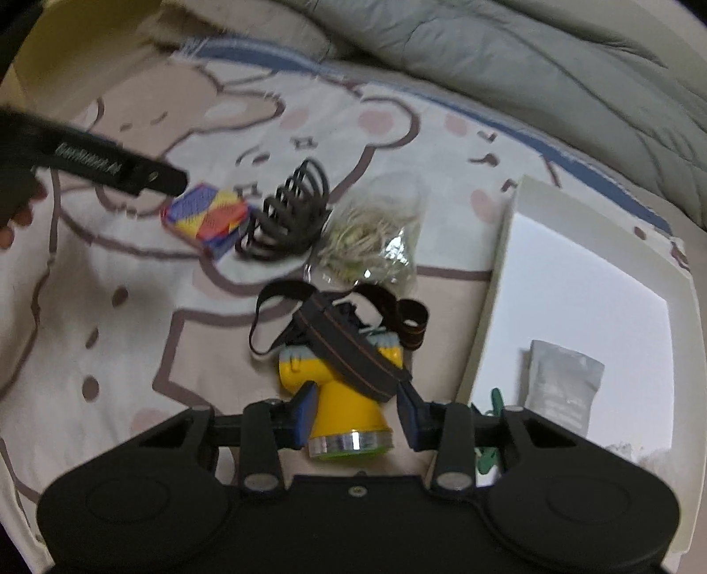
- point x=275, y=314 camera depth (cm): 24
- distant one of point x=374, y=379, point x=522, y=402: point x=522, y=402
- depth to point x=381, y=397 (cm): 18
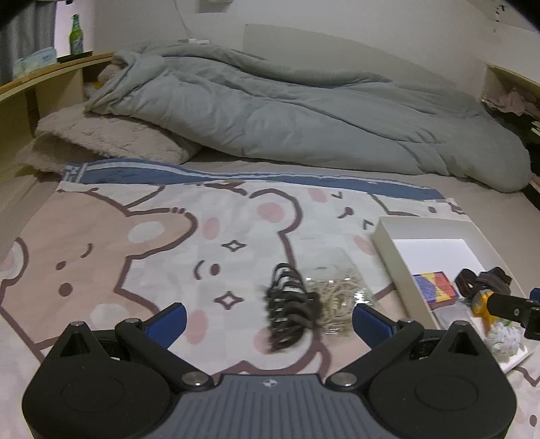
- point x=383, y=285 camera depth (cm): 35
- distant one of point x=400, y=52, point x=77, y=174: point x=400, y=52
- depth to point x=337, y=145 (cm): 61
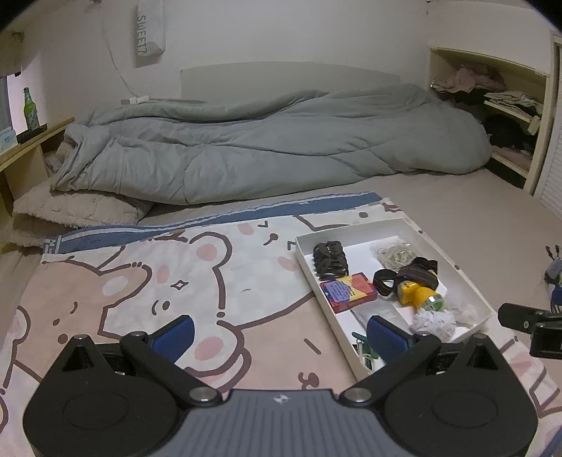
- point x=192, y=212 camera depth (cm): 71
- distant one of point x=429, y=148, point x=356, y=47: point x=356, y=47
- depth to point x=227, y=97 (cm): 101
